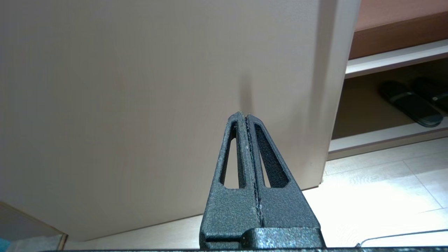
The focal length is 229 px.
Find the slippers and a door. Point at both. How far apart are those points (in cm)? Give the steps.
Slippers: at (407, 102), depth ≈ 89.4 cm
Door: at (140, 87), depth ≈ 44.2 cm
Gap across the image ≈ 89.4 cm
Depth gap = 89.4 - 44.2 = 45.2 cm
Straight-line distance = sqrt(gap across the image^2 + depth gap^2) = sqrt(89.4^2 + 45.2^2) = 100.2 cm
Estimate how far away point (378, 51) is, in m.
0.615
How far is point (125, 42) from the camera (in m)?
0.381
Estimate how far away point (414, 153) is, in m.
0.843
